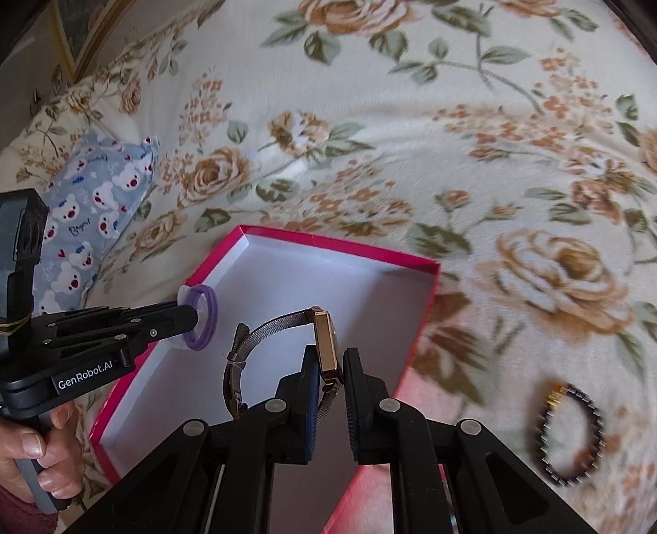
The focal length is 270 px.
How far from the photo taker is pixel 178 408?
17.6cm

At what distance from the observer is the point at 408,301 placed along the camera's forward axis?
0.635ft

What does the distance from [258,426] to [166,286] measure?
12.11 inches

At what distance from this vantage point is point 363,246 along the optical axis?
218mm

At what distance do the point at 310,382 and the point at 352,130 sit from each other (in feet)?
1.254

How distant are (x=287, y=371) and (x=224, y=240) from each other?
15.6 centimetres

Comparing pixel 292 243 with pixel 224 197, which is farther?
pixel 224 197

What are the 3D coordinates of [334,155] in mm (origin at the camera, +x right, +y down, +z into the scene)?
(9, -169, 379)

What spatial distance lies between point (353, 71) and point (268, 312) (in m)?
0.353

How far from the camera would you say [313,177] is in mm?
373

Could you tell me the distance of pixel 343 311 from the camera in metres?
0.208

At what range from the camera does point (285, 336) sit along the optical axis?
20.3cm

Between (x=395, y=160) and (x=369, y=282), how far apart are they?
19.6 centimetres

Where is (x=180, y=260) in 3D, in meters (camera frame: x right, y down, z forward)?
(-0.208, -0.012, 0.337)

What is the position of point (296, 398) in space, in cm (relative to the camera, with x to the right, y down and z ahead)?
(-1.0, 4.2, 7.8)

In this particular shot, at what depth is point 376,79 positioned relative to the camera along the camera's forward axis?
12.35 inches

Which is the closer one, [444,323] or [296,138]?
[444,323]

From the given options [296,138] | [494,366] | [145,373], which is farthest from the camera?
[296,138]

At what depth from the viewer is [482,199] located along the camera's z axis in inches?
9.43

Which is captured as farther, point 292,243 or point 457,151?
point 457,151

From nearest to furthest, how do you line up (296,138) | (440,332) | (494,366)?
(494,366) → (440,332) → (296,138)

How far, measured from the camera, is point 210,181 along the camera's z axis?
0.447 m

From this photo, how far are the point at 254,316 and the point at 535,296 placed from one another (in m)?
0.234
